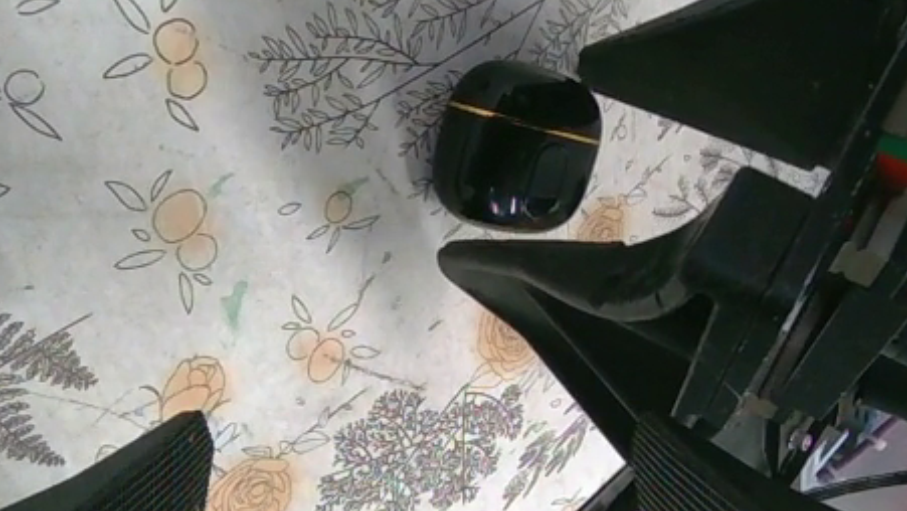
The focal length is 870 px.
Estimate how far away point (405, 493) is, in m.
0.28
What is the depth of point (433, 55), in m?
0.22
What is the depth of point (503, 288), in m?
0.21
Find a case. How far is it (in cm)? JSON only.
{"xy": [517, 145], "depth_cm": 22.3}
